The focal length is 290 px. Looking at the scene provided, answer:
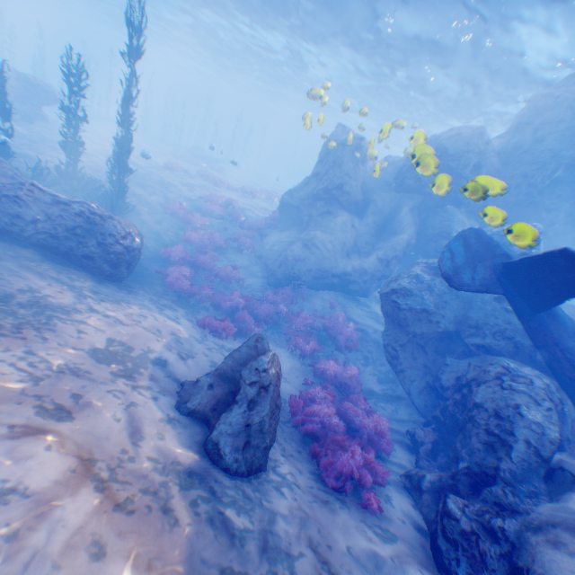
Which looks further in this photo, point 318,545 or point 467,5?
point 467,5

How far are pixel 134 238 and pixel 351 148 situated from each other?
10.9 meters

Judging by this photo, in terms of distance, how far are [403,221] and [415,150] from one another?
348 inches

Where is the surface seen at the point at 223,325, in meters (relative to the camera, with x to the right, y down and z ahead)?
(-2.36, 1.40, 10.56)

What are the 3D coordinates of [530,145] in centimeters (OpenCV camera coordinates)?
(1176, -684, 1391)

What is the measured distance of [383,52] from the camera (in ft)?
65.7

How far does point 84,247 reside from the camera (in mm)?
8703

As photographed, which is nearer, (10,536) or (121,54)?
(10,536)

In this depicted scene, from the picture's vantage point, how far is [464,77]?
62.9 feet

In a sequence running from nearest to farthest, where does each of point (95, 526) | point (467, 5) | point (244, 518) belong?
1. point (95, 526)
2. point (244, 518)
3. point (467, 5)

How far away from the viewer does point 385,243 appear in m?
14.8

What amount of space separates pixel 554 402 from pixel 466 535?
13.2 ft

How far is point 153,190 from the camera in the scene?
1839 centimetres

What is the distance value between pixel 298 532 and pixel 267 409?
5.95 ft

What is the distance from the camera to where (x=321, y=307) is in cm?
1376

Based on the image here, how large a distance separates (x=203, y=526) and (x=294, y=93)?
50570 millimetres

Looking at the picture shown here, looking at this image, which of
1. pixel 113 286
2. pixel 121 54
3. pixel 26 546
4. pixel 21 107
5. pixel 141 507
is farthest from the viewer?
pixel 21 107

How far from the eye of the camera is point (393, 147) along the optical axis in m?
55.2

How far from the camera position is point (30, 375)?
4145 millimetres

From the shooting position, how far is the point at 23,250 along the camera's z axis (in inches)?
308

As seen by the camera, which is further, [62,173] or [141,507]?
[62,173]

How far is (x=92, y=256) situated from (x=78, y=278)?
977mm

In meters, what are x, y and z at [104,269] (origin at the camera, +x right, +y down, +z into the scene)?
(-5.75, -0.55, 9.05)
